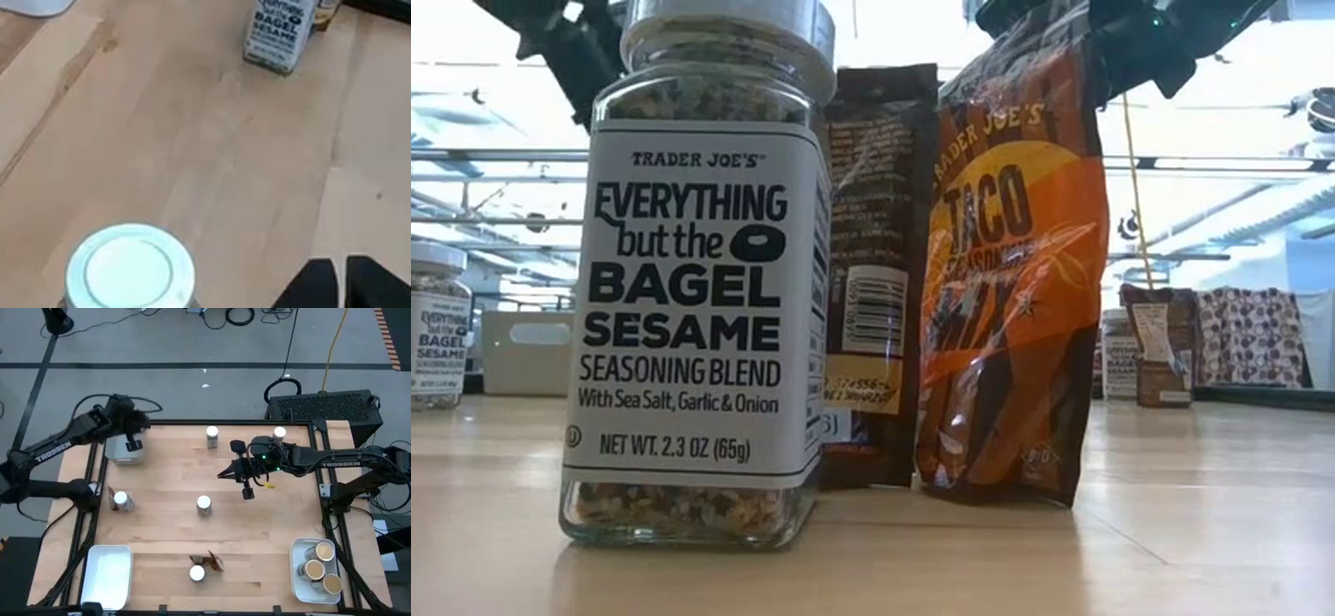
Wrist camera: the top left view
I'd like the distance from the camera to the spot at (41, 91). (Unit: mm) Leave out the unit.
423
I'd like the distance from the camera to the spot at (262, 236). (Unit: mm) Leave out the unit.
360
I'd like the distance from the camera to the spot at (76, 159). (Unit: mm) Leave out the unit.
384
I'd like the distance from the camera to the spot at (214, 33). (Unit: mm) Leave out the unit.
493
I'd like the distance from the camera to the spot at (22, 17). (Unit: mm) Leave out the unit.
476
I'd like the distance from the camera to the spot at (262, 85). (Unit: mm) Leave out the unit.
458
